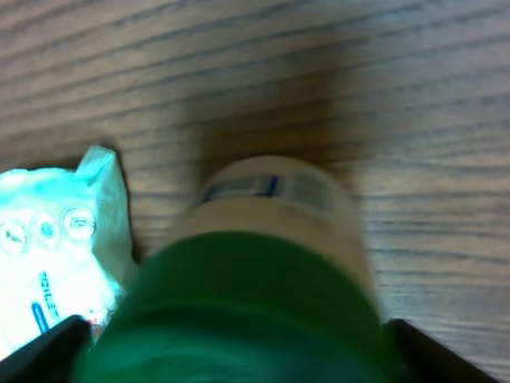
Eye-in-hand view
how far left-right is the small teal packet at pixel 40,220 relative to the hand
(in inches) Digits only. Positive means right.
-3.0

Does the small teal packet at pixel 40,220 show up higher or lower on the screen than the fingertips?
higher

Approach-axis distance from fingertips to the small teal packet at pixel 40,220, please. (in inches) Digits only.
1.9

